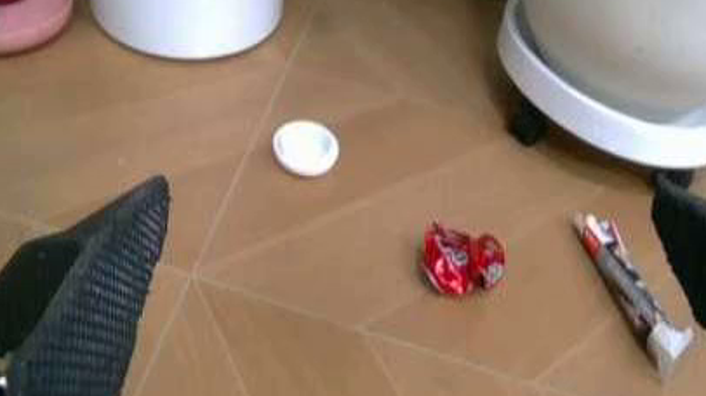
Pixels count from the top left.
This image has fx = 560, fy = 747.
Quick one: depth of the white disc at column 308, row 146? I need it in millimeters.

Maybe 801 millimeters.

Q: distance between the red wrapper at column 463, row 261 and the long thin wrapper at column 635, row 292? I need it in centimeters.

21.8 centimeters

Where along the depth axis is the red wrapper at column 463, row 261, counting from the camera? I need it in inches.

Close to 26.0 inches.

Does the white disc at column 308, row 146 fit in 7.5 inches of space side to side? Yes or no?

Yes

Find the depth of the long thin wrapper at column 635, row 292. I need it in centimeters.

The depth is 67.6 centimeters.

